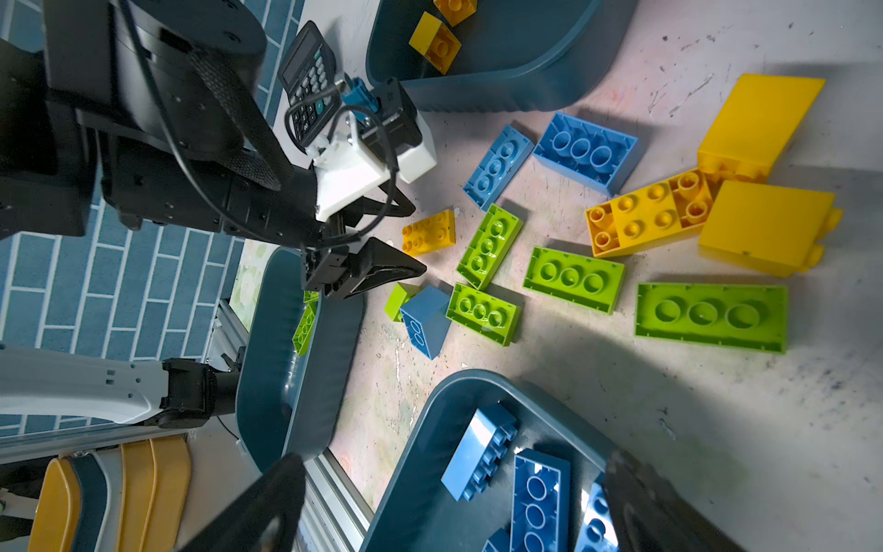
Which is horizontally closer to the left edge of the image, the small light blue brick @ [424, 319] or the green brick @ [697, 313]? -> the small light blue brick
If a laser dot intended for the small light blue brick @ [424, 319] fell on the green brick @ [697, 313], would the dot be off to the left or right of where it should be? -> right
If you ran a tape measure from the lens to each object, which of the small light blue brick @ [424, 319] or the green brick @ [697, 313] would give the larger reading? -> the small light blue brick
